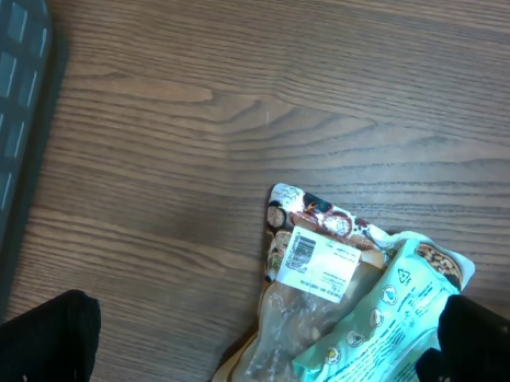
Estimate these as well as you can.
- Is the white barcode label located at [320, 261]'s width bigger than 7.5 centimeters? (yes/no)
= No.
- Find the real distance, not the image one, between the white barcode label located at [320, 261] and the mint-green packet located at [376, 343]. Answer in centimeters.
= 6.0
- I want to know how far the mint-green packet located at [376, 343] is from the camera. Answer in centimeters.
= 21.9
